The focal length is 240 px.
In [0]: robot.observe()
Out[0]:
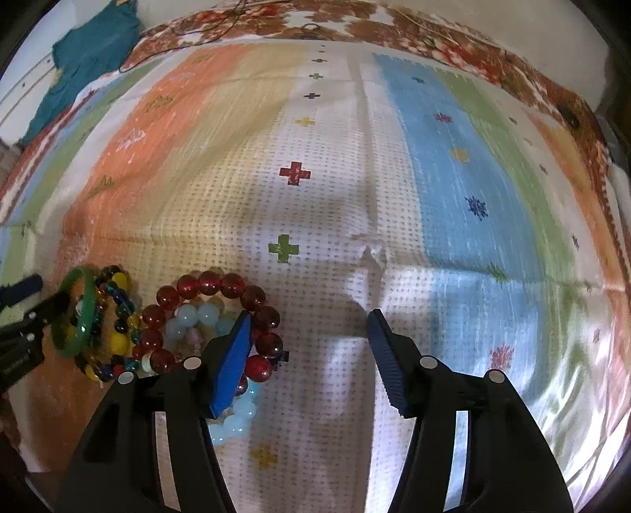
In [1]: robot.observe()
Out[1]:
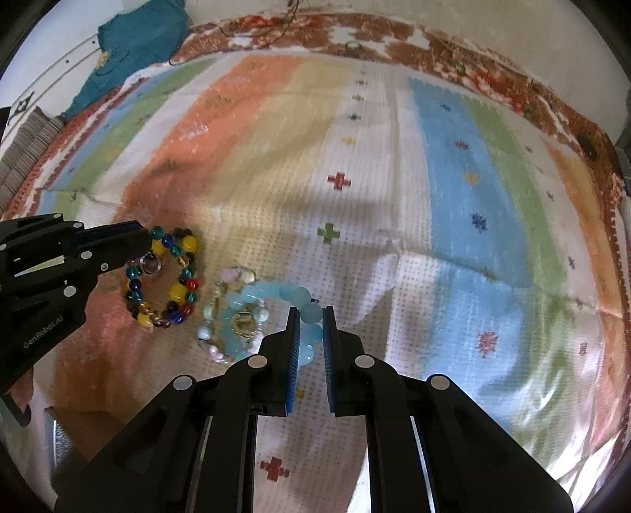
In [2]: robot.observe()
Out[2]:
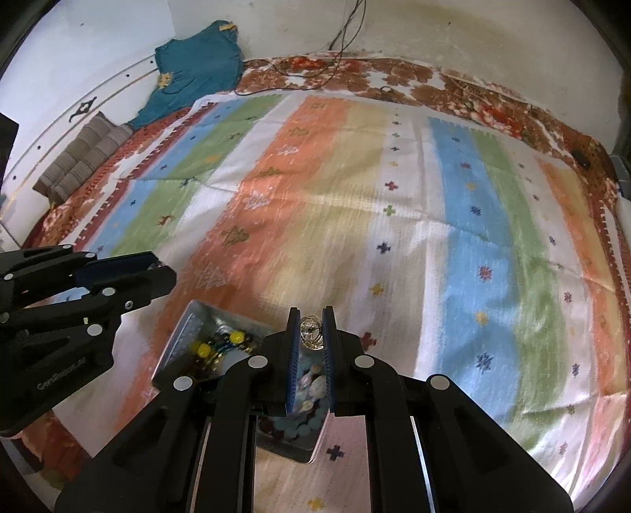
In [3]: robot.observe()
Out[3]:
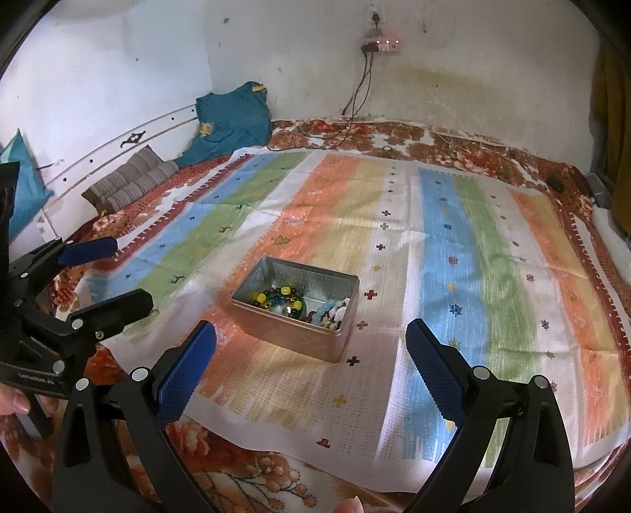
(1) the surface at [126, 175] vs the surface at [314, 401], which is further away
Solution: surface at [126, 175]
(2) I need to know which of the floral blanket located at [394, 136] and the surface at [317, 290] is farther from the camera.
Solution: floral blanket located at [394, 136]
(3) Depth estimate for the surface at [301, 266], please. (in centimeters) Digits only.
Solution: 32.9
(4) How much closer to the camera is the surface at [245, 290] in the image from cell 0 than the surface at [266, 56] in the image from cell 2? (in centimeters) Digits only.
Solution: 62.4
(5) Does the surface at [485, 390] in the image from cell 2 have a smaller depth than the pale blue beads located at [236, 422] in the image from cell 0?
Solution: no
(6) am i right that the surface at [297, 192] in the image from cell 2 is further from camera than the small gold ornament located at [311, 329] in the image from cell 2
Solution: yes
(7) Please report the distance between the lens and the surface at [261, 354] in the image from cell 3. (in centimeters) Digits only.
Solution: 28.9
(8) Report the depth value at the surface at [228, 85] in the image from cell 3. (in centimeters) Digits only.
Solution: 107.6
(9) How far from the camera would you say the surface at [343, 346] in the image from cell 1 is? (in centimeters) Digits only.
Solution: 9.1
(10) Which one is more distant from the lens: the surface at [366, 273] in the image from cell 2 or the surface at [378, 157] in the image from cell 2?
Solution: surface at [378, 157] in the image from cell 2
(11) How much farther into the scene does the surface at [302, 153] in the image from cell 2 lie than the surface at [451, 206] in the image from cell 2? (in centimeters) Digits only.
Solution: 8.6
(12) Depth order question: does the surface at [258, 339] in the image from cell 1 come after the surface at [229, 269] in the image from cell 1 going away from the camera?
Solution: no
